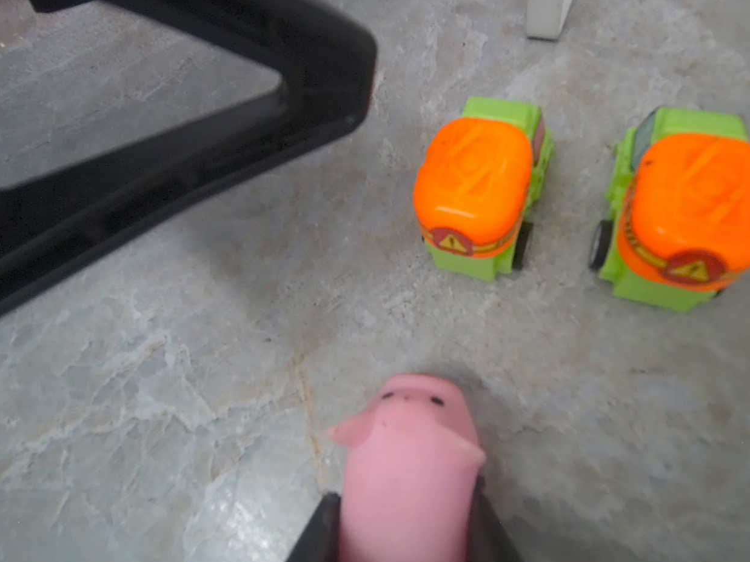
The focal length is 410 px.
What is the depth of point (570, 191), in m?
0.13
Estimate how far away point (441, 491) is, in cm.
7.7
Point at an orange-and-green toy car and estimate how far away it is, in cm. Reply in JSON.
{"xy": [687, 230], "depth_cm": 7.8}
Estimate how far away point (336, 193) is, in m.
0.14
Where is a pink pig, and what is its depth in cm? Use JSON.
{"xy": [412, 439], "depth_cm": 8.1}
